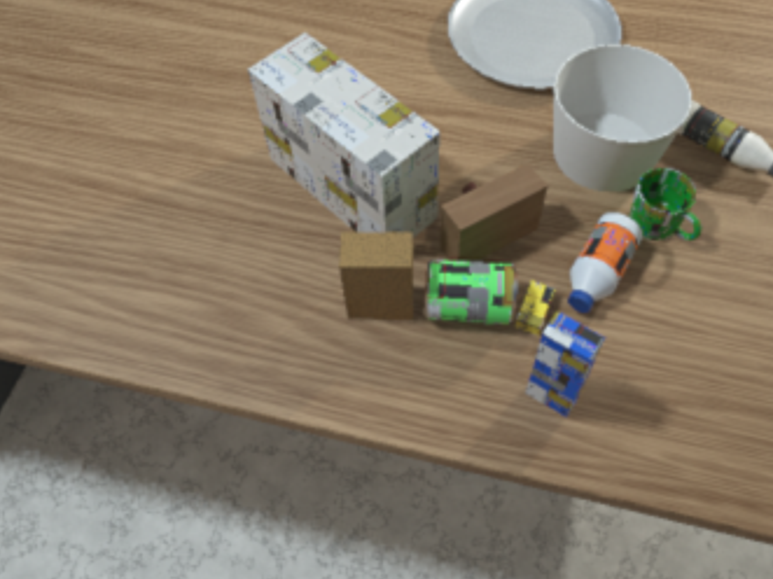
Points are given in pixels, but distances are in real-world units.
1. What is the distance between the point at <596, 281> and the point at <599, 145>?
approximately 18.1 centimeters
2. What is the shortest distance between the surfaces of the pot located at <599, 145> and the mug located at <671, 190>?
approximately 1.3 centimeters
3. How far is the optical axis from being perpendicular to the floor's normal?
approximately 60°
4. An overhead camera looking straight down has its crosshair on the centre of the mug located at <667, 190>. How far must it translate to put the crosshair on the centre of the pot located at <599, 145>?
approximately 13.4 centimeters
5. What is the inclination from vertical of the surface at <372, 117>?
approximately 90°
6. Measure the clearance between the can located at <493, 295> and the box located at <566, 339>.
approximately 6.2 centimeters
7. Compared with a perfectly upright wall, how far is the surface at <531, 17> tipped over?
approximately 90°
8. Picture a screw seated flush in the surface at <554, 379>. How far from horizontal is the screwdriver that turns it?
approximately 0°
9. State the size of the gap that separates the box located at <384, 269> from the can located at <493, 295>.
approximately 1.5 centimeters
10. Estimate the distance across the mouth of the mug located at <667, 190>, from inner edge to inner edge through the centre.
approximately 7.2 centimeters
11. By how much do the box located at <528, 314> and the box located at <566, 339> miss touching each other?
approximately 5.2 centimeters
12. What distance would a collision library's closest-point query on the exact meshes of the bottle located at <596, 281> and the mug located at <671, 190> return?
approximately 2.3 centimeters
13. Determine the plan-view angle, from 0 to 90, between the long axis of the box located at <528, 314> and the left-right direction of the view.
approximately 67°
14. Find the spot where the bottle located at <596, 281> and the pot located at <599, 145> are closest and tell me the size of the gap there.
approximately 6.7 centimeters
